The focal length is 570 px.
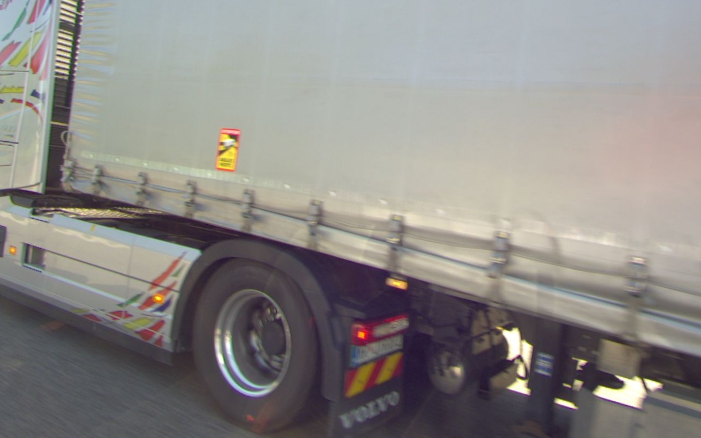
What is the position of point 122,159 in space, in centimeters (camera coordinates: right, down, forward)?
(-159, -41, 411)

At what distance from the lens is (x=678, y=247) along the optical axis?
200 cm

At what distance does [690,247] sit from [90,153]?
405 centimetres

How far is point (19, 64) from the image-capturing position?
5.07m

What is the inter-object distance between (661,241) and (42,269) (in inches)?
174

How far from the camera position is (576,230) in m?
2.17

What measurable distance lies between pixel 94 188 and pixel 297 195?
2017 mm

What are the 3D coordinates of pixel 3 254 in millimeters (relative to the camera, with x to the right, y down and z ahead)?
(-2967, 285, 5140)

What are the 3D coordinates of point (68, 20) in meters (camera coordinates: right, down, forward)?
(-2.27, -1.55, 4.71)

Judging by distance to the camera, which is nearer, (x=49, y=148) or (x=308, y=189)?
(x=308, y=189)

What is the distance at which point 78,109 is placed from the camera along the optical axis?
4529 mm

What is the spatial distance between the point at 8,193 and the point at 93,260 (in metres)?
1.66

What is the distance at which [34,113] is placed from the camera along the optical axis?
484 cm

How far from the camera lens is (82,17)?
180 inches

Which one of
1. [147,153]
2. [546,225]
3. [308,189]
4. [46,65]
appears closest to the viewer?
[546,225]

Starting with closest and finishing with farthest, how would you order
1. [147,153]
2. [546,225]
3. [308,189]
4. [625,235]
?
[625,235]
[546,225]
[308,189]
[147,153]

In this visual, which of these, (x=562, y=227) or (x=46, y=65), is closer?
(x=562, y=227)

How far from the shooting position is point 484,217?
2439 millimetres

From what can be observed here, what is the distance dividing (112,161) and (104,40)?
3.27 feet

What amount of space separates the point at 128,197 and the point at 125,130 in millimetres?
829

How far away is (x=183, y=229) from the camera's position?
481 cm

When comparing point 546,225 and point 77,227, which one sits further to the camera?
point 77,227

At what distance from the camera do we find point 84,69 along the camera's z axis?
176 inches
